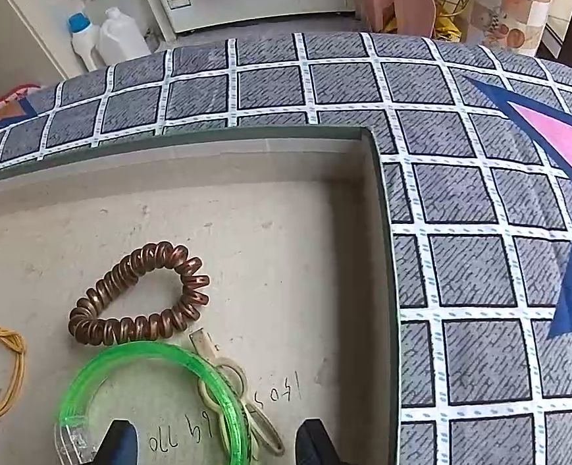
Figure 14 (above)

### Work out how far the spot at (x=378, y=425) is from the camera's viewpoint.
The camera is 12.1 cm from the spot at (x=378, y=425).

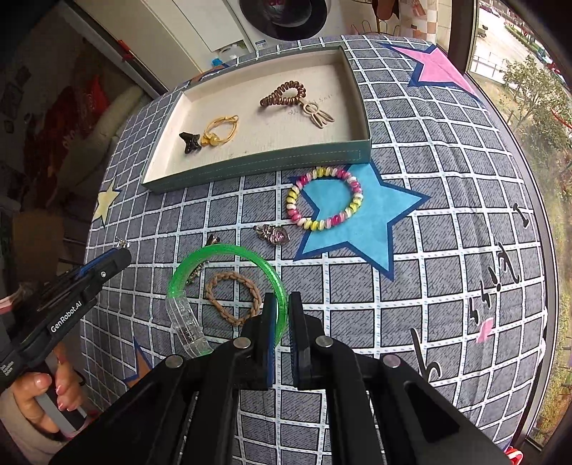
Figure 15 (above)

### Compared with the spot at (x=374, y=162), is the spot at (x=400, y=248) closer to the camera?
yes

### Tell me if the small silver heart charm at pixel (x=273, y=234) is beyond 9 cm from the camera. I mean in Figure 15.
yes

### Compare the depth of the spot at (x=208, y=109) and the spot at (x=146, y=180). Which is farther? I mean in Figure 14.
The spot at (x=208, y=109) is the more distant one.

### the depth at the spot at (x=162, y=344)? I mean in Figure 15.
It's about 22.2 cm away.

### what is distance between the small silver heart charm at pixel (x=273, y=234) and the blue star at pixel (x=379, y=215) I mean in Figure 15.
Roughly 10.0 cm in a straight line.

